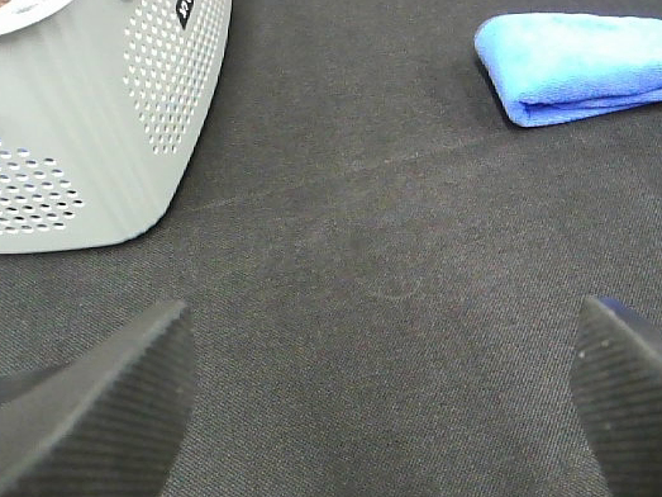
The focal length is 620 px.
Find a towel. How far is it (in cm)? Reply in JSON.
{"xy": [558, 67], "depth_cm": 47.1}
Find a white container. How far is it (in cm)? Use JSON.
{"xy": [89, 132], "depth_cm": 36.1}
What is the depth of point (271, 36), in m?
0.59
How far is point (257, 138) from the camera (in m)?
0.50
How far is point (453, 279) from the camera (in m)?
0.41
